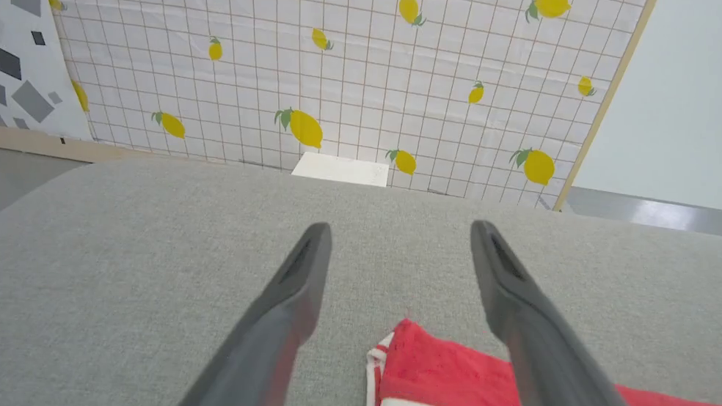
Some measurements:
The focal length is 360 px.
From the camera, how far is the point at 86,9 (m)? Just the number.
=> 0.823
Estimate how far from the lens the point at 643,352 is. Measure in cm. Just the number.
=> 23.9
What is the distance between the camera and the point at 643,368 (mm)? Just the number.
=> 227
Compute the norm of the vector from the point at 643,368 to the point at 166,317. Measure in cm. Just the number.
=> 32.6
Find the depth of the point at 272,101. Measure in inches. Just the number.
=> 35.1
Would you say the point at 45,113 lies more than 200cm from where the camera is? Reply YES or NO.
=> NO.
